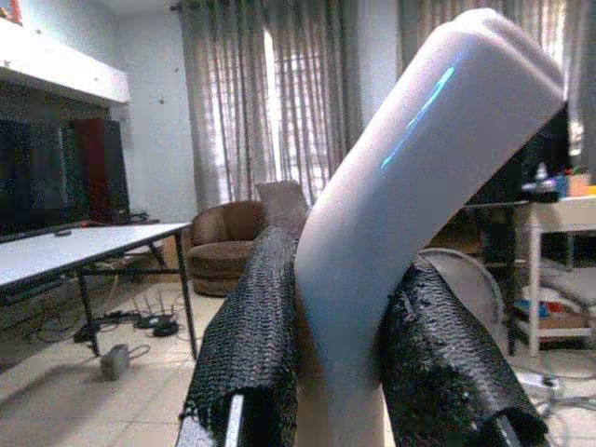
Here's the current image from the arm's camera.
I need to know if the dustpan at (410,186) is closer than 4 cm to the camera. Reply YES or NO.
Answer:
NO
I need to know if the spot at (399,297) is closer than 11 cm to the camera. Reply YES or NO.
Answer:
YES
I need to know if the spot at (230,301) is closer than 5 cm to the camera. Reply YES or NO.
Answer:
NO
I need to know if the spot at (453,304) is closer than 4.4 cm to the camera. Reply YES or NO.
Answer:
NO
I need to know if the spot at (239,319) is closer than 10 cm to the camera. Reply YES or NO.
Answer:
YES
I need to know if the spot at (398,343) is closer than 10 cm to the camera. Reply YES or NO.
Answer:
YES
